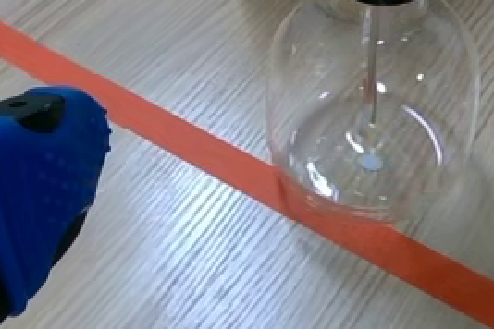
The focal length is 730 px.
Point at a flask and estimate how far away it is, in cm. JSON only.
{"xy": [372, 65], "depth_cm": 28.2}
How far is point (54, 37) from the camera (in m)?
0.414
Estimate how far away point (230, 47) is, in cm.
40.8
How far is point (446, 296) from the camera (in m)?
0.308
